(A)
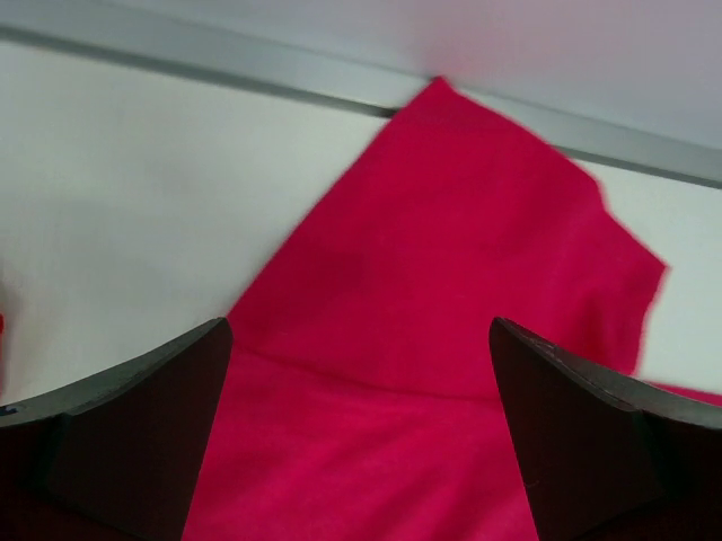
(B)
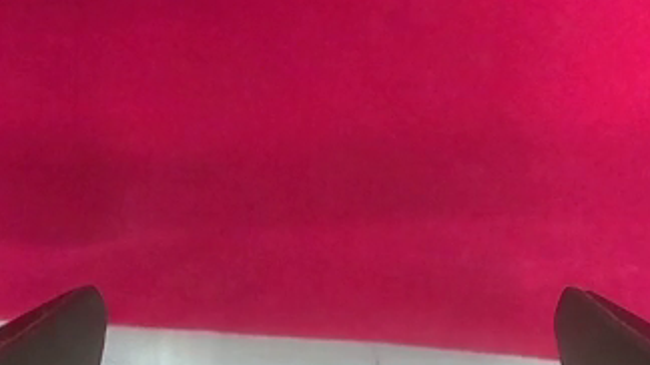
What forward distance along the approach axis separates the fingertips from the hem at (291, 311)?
0.6 inches
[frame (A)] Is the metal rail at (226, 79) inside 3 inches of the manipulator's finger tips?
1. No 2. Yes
1. No
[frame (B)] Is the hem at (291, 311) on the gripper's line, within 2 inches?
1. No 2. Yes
2. Yes
